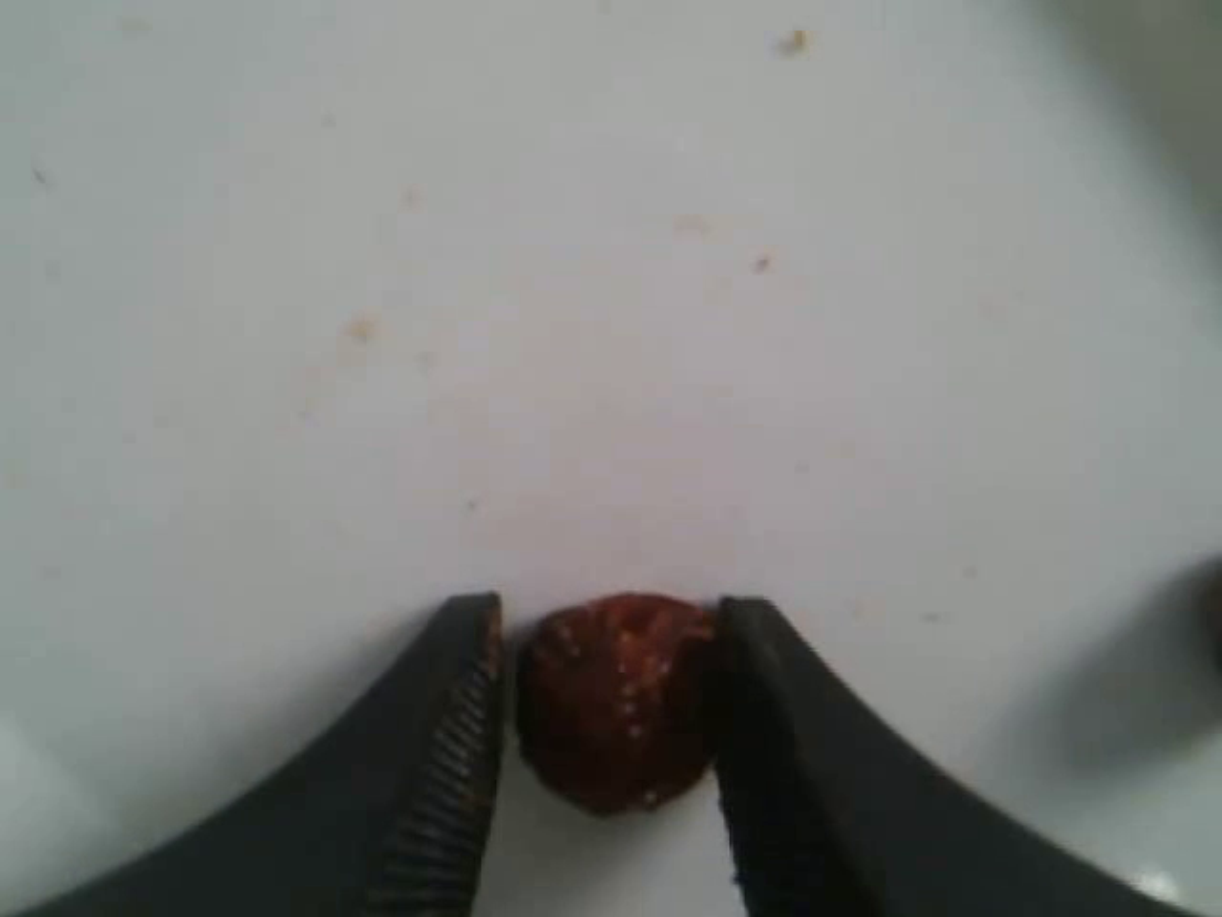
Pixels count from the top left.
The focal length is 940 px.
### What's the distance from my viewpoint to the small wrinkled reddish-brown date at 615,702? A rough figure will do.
4 inches from the camera.

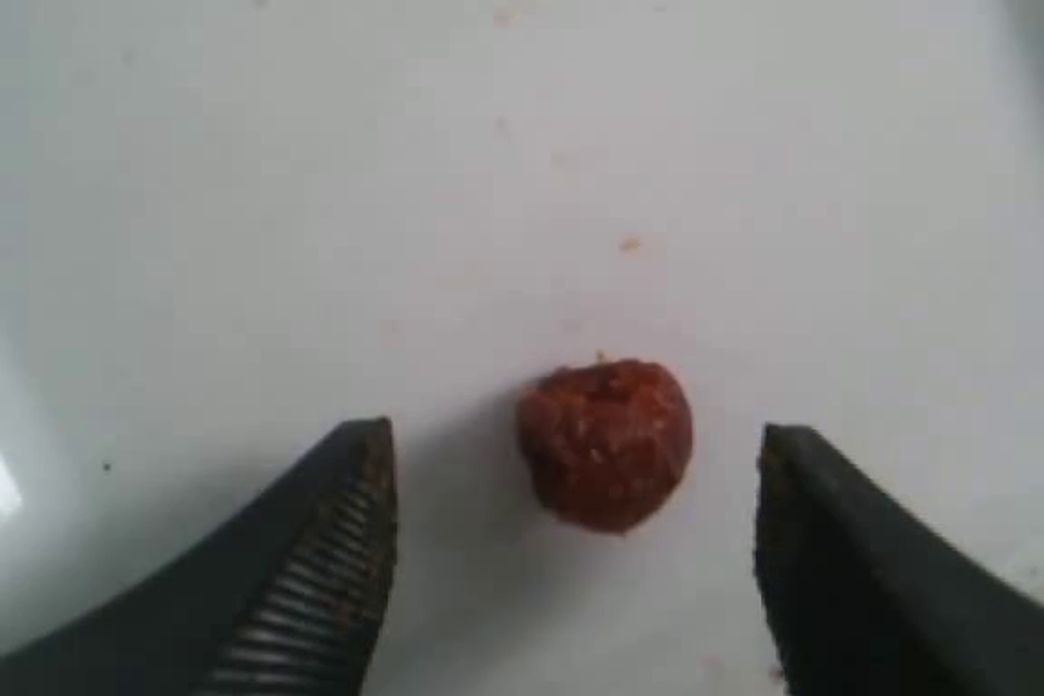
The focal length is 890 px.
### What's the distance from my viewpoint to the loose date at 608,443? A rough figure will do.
5 inches from the camera.

